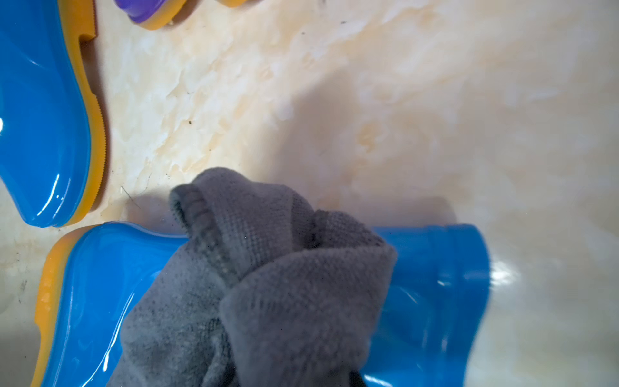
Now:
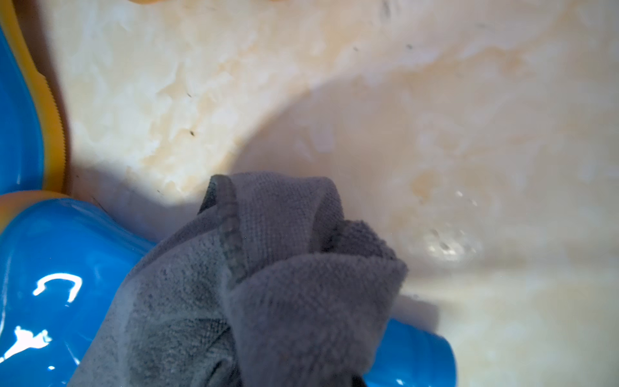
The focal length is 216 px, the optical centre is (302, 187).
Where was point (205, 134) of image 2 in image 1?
[199, 121]
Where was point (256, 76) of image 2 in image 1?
[233, 69]
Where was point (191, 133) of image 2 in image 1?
[189, 122]
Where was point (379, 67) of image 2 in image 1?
[322, 43]
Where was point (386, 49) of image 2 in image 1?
[325, 28]
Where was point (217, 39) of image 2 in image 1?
[206, 47]
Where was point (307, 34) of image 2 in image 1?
[267, 30]
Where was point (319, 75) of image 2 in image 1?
[278, 59]
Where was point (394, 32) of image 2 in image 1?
[330, 14]
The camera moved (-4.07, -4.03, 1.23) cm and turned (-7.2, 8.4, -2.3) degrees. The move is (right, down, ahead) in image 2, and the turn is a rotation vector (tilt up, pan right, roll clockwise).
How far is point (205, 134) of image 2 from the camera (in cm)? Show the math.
In image 1: (199, 121)
Lens distortion: small
With the camera's turn undone = (199, 121) rotated by (7.2, -8.4, 2.3) degrees = (154, 77)
Disparity in y = 77 − 134 = -57 px
Pixels from centre = 77 − 187 = -110 px
Depth = (focal length × move down − pixels from centre × move ahead) / disparity = (216 × (-4.03) − (-110) × 1.23) / (-57) = (-870.48 − (-135.3)) / (-57) = -735.18 / (-57) = 12.9 cm
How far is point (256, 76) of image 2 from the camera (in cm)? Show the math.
In image 1: (233, 69)
Lens distortion: small, but non-square pixels can throw off triangulation
Depth ≈ 12.2 cm
